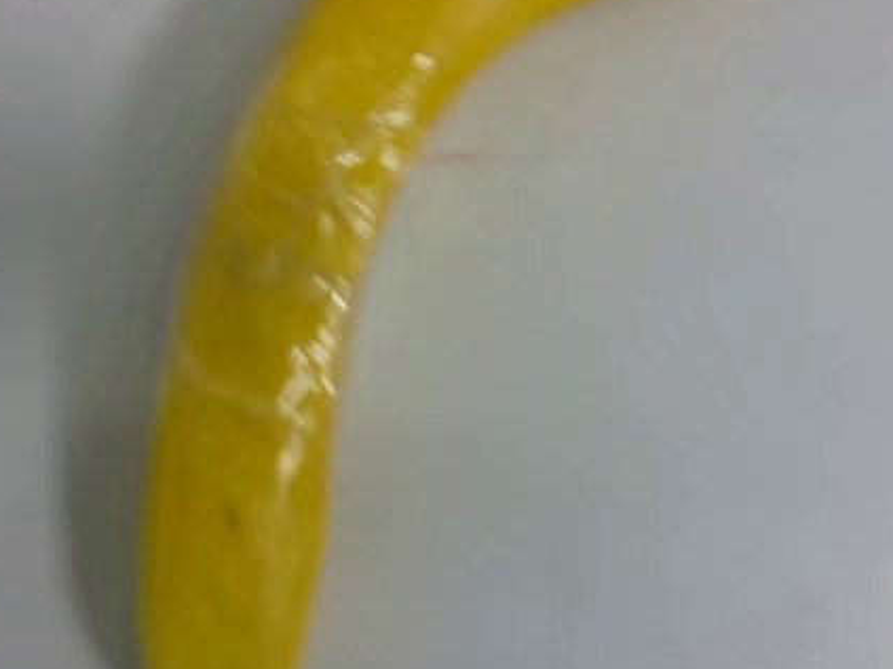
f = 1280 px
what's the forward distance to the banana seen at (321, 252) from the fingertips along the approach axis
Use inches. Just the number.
3.1
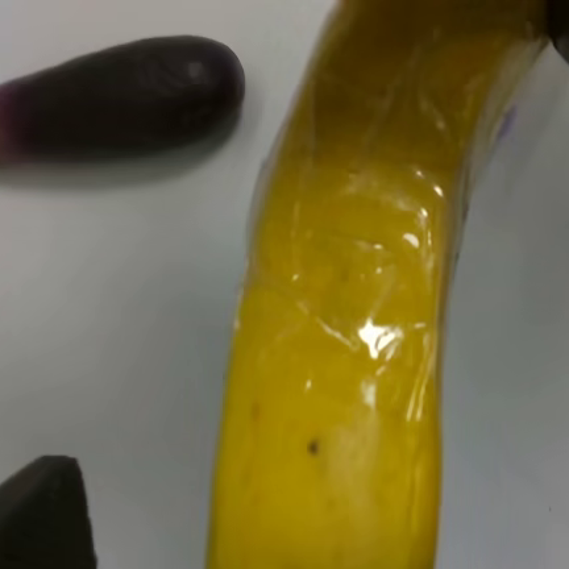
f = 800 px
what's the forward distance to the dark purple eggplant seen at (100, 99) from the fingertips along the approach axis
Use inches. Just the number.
8.6
